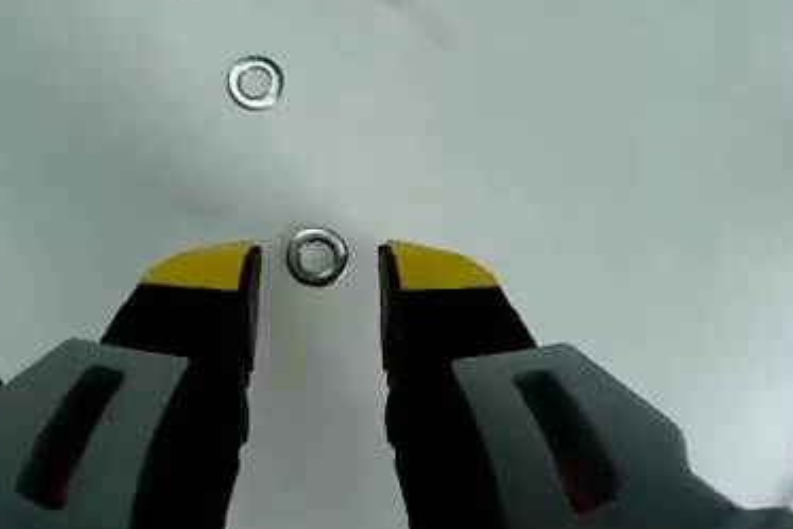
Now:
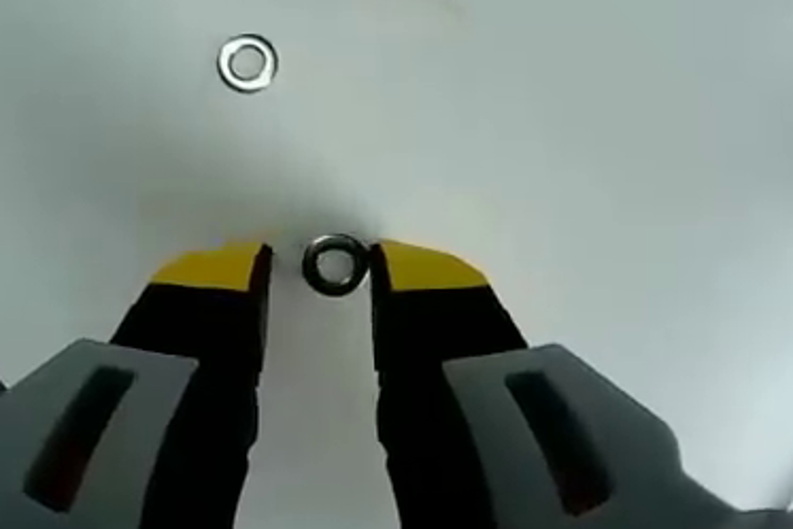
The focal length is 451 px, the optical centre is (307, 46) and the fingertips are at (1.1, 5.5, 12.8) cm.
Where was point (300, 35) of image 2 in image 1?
[306, 58]
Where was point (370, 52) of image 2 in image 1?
[369, 75]
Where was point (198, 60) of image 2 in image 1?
[209, 79]
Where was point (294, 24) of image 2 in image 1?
[300, 48]
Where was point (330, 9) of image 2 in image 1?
[333, 36]
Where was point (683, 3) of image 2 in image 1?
[664, 32]
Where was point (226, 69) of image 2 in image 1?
[235, 88]
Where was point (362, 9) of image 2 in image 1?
[362, 36]
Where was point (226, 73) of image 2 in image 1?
[235, 92]
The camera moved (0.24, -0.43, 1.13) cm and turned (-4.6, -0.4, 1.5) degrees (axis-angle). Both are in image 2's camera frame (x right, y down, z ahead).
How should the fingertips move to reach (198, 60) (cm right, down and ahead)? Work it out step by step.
In image 1: (209, 79)
Lens distortion: small
Corrected for the turn = (209, 79) rotated by (4.6, 0.4, -1.5) degrees = (213, 45)
Parallax in x = 213 − 198 = 15 px
Pixels from centre = 213 − 307 = -94 px
Depth = (focal length × move right − pixels from centre × move ahead) / parallax = (451 × 0.24 − (-94) × 1.13) / 15 = (108.24 − (-106.22)) / 15 = 214.46 / 15 = 14.3 cm
Right of the camera = (x − centre x) × depth / focal length = (198 − 307) × 14.3 / 451 = -3.5 cm
Down from the camera = (y − centre y) × depth / focal length = (60 − 46) × 14.3 / 451 = 0.4 cm
From the fingertips = (right, down, depth) − fingertips = (-3.5, 0.4, 14.3) − (1.1, 5.5, 12.8) = (-4.6, -5.1, 1.5) cm
If I closed now, would that point be between the fingertips? no
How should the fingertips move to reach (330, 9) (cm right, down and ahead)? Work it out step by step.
In image 1: (333, 36)
Lens distortion: small
Corrected for the turn = (333, 36) rotated by (4.6, 0.4, -1.5) degrees = (336, -1)
Parallax in y = -1 − 9 = -10 px
Pixels from centre = -1 − 46 = -47 px
Depth = (focal length × move down − pixels from centre × move ahead) / parallax = (451 × (-0.43) − (-47) × 1.13) / (-10) = (-193.93 − (-53.11)) / (-10) = -140.82 / (-10) = 14.1 cm
Right of the camera = (x − centre x) × depth / focal length = (330 − 307) × 14.1 / 451 = 0.7 cm
Down from the camera = (y − centre y) × depth / focal length = (9 − 46) × 14.1 / 451 = -1.2 cm
From the fingertips = (right, down, depth) − fingertips = (0.7, -1.2, 14.1) − (1.1, 5.5, 12.8) = (-0.4, -6.7, 1.3) cm
If I closed now, would that point be between the fingertips? no
